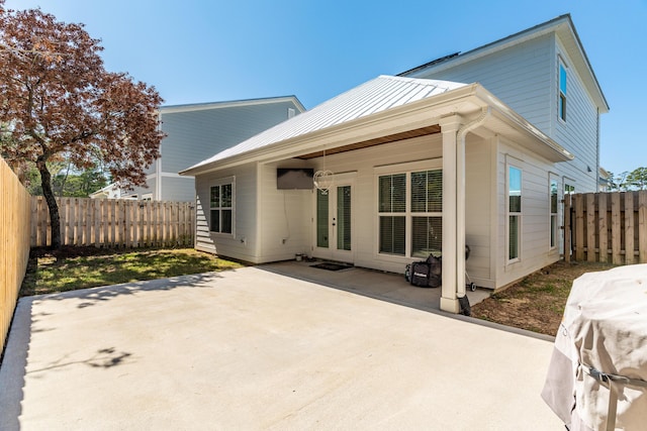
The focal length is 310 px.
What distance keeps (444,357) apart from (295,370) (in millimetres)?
1274

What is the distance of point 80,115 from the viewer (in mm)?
8141

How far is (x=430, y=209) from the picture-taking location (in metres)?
5.64

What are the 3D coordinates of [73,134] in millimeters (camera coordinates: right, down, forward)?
(-6562, -2121, 8219)

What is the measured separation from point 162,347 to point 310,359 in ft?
4.61

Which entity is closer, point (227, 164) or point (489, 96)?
point (489, 96)

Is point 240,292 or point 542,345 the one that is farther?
point 240,292

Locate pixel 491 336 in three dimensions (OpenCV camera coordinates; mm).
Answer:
(1703, 1227, 3170)

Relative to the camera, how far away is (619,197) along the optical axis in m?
7.44

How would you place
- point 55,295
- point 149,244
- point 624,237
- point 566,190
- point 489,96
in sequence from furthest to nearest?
point 149,244 → point 566,190 → point 624,237 → point 55,295 → point 489,96

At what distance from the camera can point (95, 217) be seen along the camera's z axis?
9789 millimetres

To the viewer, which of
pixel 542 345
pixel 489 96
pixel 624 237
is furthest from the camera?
pixel 624 237

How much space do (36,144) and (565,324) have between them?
38.2ft

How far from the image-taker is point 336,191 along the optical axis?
24.7ft

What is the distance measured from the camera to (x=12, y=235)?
3.58m

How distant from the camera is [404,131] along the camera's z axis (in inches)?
195

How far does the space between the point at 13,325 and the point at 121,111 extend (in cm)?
705

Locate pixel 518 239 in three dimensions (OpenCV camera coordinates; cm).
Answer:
(361, 45, 581)

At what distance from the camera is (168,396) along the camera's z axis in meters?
2.12

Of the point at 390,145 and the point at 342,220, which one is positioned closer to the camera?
the point at 390,145

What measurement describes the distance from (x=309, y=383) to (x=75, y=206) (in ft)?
34.2

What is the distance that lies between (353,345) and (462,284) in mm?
1763

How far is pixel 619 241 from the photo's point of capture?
292 inches
